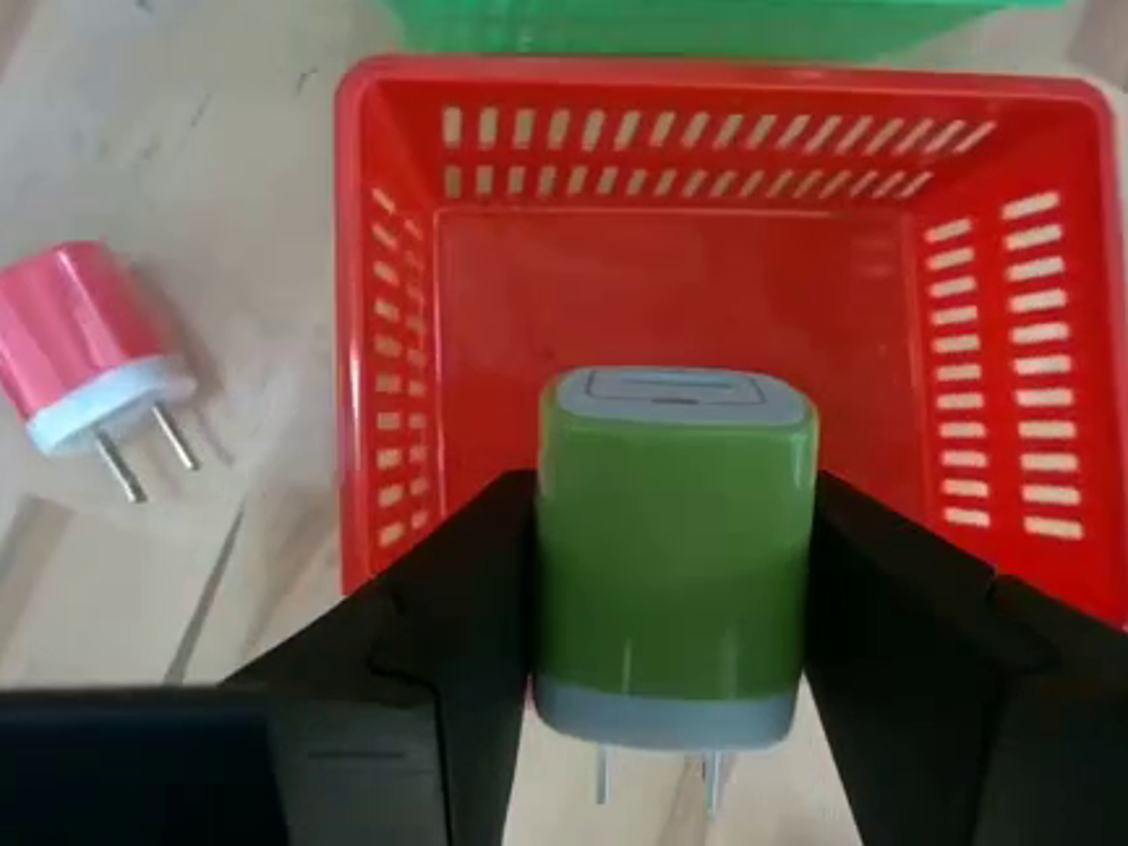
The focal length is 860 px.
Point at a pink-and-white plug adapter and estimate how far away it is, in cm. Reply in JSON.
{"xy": [92, 377], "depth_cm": 16.3}
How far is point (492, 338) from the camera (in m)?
0.203
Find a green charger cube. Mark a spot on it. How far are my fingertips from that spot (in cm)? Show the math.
Where the fingertips would meet: pixel (683, 520), depth ~ 10.9 cm
Green charger cube: pixel (680, 445), depth ~ 8.4 cm
Forward = object depth - fingertip depth = 8.4 - 10.9 = -2.5 cm
Right of the fingertips ~ -0.3 cm
Down from the fingertips ~ -1.2 cm
Distance = sqrt(forward**2 + right**2 + down**2) = sqrt((-2.5)**2 + (-0.3)**2 + (-1.2)**2) = 2.8 cm
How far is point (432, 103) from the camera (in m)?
0.161
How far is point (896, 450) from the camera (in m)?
0.217
